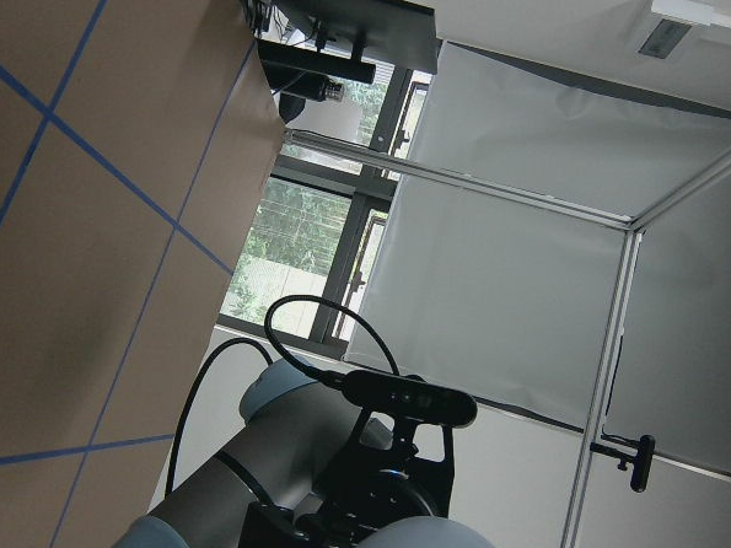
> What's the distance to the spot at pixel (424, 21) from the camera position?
The camera is 95 cm from the spot at pixel (424, 21).
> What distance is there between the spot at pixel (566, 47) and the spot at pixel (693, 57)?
Roughly 56 cm.
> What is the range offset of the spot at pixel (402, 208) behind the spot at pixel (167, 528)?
About 233 cm.
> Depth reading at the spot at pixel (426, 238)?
272 cm or so.
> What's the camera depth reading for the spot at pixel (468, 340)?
About 263 cm.
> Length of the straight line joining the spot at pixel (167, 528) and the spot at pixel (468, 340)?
My estimate is 229 cm.
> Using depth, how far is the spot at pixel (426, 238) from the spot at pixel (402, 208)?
roughly 19 cm
